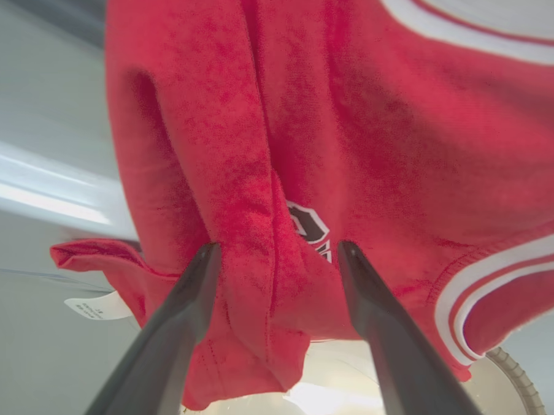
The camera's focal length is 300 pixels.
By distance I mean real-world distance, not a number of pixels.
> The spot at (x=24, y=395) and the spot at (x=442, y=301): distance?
15 inches
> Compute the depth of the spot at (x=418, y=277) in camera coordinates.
5 inches
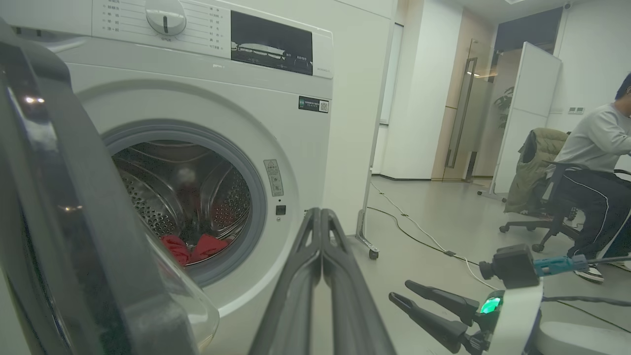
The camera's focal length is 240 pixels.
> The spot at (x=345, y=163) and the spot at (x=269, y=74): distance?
35 inches
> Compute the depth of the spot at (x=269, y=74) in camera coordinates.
15 inches
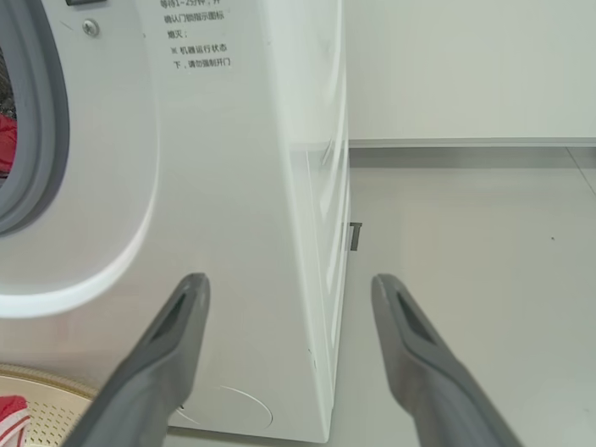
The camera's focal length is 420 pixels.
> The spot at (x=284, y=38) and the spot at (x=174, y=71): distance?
2 inches
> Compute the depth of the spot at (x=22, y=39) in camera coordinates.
9 inches
